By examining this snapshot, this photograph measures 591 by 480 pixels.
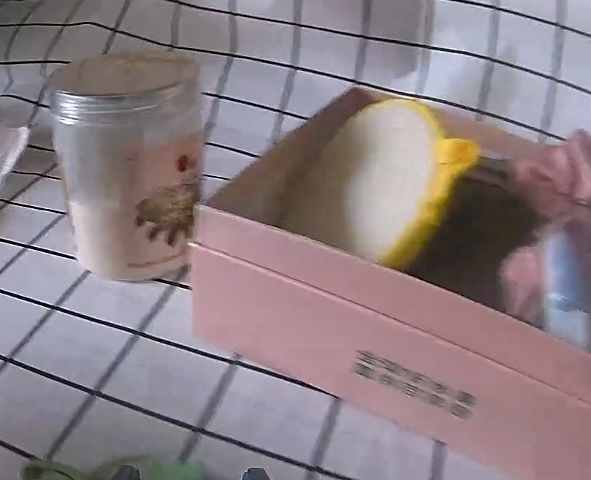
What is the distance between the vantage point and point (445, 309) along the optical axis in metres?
0.177

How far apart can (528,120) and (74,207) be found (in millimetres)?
301

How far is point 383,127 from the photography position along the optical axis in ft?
0.854

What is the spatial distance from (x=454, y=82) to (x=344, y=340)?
24.6cm

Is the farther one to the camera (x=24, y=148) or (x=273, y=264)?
(x=24, y=148)

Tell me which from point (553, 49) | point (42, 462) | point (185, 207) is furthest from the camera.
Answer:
point (553, 49)

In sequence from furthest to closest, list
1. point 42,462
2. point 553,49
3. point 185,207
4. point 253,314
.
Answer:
1. point 553,49
2. point 185,207
3. point 253,314
4. point 42,462

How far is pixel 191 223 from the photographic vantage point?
10.68 inches

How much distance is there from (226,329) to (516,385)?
0.121 meters

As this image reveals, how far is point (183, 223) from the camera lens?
266 mm

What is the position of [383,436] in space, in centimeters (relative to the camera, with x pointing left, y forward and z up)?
(-3.7, 20.5, -7.6)

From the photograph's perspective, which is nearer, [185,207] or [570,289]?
[570,289]

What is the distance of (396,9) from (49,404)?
33.3cm

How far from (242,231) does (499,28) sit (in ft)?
0.863

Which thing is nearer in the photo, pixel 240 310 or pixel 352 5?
pixel 240 310

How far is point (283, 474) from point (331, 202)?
5.01 inches

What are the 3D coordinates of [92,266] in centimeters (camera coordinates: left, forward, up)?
(10.3, 26.4, -1.2)

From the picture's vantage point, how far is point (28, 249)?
28.2 cm

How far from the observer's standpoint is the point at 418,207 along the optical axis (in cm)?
21.6

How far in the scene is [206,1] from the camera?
1.238ft

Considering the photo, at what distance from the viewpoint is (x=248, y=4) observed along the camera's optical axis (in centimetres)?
36.9

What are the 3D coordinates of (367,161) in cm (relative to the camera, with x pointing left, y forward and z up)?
(-3.4, 25.5, 3.7)

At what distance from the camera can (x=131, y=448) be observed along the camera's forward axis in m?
0.186
